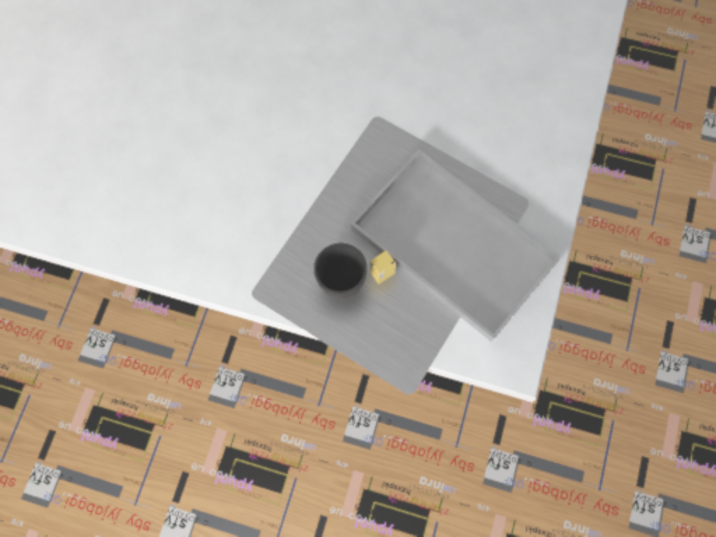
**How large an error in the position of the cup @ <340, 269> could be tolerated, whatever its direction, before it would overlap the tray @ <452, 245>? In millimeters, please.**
34 millimeters

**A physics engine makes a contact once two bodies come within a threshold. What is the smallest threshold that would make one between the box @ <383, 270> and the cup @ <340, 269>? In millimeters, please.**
6 millimeters

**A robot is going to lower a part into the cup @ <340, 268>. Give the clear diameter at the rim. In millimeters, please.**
64 millimeters

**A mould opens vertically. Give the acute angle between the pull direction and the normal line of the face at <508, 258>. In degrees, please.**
0 degrees

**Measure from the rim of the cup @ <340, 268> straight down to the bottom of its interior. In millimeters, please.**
59 millimeters

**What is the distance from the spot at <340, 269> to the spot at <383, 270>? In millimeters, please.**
78 millimeters

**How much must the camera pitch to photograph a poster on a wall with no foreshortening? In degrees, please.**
72 degrees

